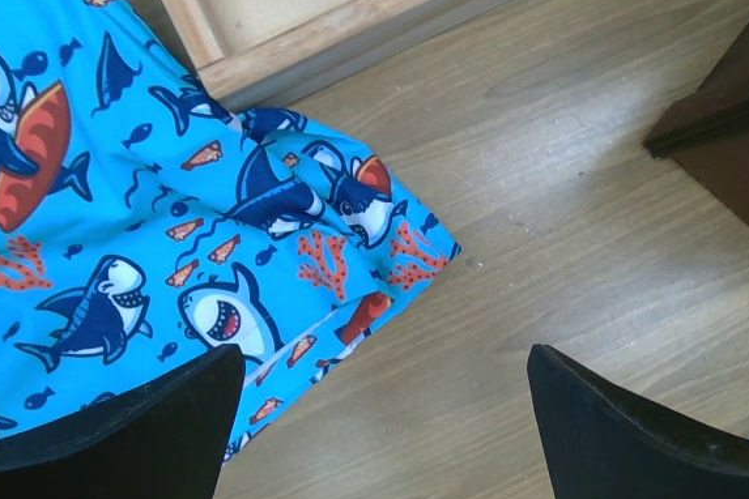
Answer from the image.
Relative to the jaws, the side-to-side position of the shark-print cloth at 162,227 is 13.8 cm to the left.
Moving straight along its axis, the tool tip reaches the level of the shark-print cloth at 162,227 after 14.2 cm.
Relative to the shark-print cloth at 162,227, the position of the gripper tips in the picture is lower.
